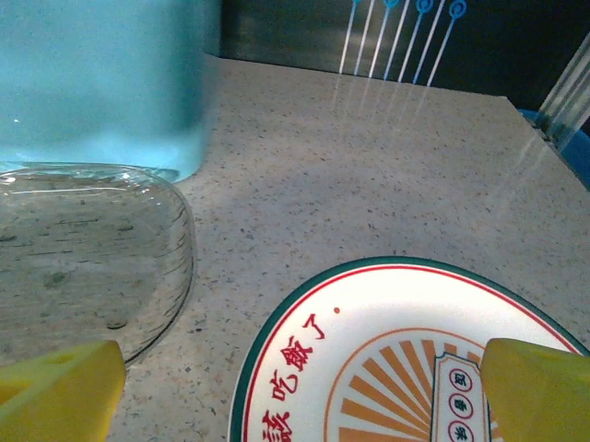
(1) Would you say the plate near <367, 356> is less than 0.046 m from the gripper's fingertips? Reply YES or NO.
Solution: NO
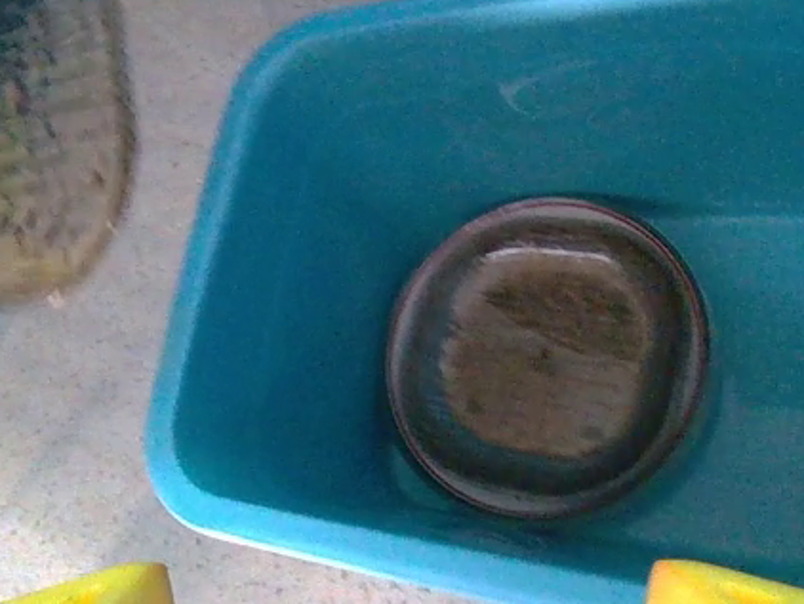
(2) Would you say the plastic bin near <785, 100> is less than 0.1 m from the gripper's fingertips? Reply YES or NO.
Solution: NO
